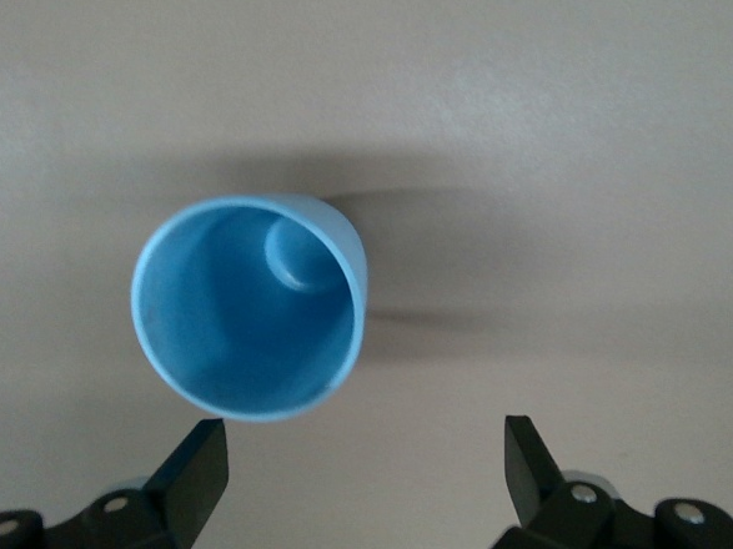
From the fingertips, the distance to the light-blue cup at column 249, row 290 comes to 112 millimetres.
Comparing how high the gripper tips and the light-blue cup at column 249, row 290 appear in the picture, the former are lower.
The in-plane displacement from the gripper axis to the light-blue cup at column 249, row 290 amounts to 64 millimetres to the left and 30 millimetres up.
